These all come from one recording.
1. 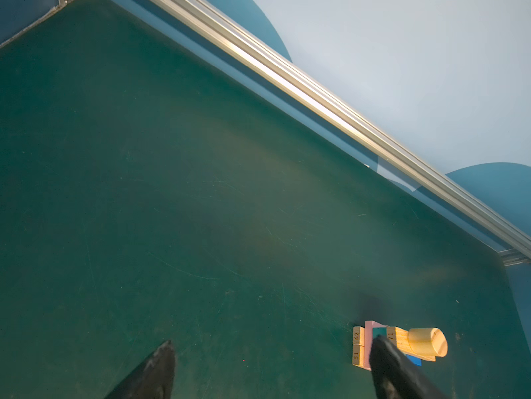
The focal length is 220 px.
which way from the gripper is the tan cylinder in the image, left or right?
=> Right
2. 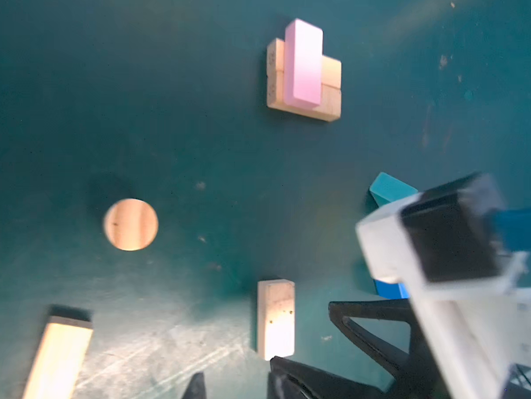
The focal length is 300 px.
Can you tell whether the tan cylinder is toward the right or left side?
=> Left
